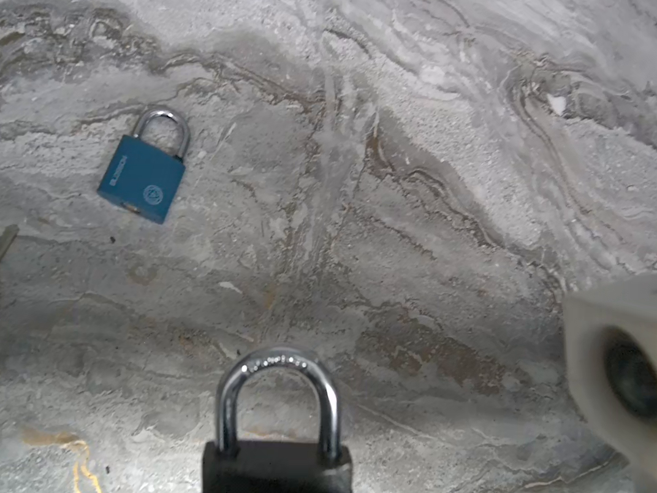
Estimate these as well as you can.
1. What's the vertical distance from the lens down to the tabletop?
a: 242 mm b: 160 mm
a
